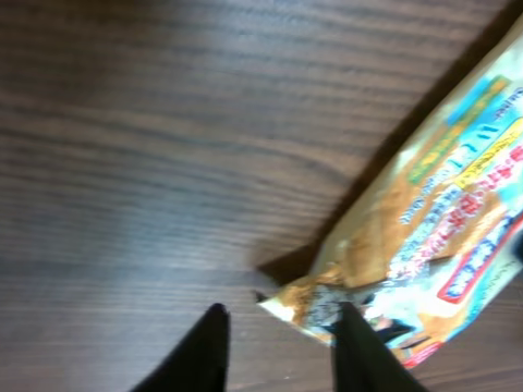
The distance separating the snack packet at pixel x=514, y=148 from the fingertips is 12.0 centimetres.
